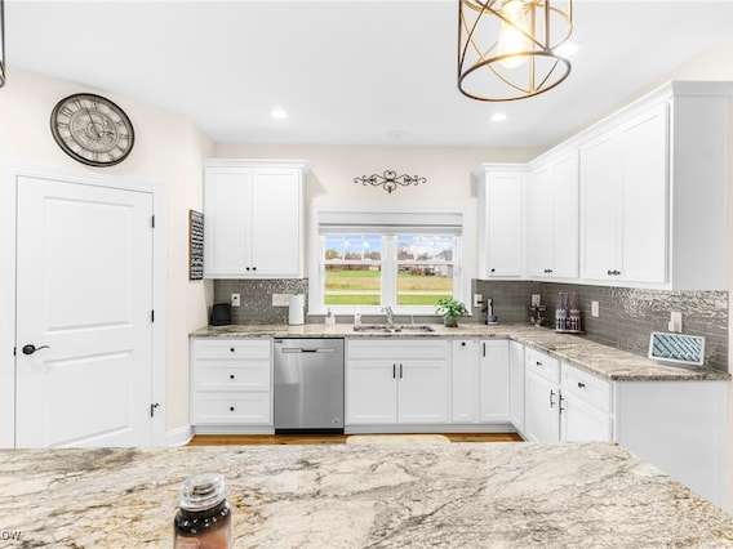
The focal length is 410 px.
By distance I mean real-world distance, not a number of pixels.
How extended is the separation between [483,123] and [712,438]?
272 centimetres

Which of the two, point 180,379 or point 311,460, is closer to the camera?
point 311,460

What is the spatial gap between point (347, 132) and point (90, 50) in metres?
2.02

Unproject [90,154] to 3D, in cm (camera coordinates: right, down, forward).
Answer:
(-199, -87, 293)

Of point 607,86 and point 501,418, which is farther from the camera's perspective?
point 501,418

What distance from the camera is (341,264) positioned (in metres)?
4.34

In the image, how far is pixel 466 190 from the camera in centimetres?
431

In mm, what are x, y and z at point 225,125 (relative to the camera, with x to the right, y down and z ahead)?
(-1263, -1330, 3640)

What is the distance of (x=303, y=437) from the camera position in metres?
3.61

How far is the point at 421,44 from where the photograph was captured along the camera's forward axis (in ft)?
7.75

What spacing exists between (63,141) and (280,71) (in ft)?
5.19

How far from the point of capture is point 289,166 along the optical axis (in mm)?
3870

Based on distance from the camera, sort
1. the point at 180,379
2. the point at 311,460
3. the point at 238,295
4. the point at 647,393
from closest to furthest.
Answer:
the point at 311,460, the point at 647,393, the point at 180,379, the point at 238,295

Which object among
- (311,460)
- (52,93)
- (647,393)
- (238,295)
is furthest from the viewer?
(238,295)

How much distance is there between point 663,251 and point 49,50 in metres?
3.79

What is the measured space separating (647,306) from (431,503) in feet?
8.77

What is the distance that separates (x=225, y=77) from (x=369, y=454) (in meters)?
2.61

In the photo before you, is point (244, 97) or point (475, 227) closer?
point (244, 97)

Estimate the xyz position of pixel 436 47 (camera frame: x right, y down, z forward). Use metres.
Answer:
(0.41, -1.33, 2.39)

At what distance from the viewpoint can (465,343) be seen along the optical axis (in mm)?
3678

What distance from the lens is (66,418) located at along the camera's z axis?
2836mm

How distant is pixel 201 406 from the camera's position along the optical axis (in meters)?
3.54

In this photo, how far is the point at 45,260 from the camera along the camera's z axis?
8.94 feet
